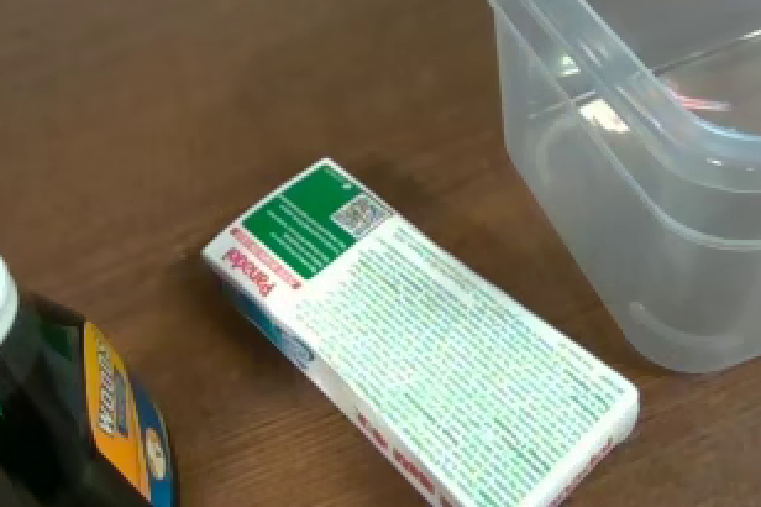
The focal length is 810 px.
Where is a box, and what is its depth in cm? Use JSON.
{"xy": [485, 404], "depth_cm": 19.8}
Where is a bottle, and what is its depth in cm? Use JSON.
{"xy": [48, 426], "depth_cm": 16.4}
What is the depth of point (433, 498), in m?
0.20
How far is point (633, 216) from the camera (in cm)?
20.5
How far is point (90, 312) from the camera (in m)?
0.27
